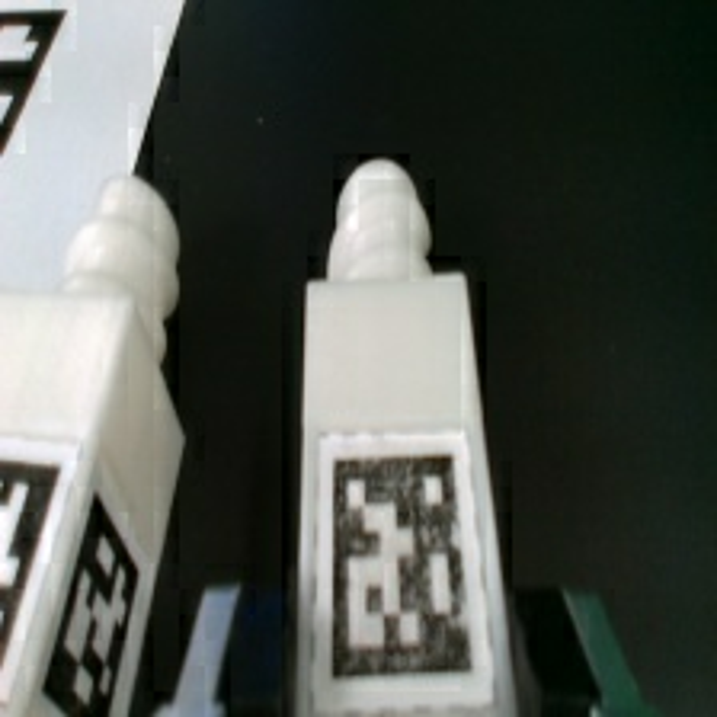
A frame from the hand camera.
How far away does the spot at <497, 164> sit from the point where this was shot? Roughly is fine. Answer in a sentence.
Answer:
The depth is 0.15 m.
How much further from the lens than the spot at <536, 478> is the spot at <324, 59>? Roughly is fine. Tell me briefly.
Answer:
0.06 m behind.
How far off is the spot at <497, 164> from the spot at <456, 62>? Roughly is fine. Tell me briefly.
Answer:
Looks like 0.03 m.
